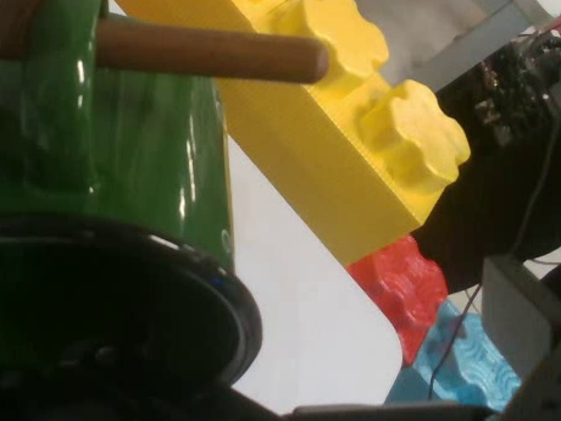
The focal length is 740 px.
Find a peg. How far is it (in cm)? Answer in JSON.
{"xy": [206, 54], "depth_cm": 13.6}
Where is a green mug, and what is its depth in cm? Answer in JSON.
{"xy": [96, 189], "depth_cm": 14.0}
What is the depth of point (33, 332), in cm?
18.9
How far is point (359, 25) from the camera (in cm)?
87.2
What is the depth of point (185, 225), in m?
0.147
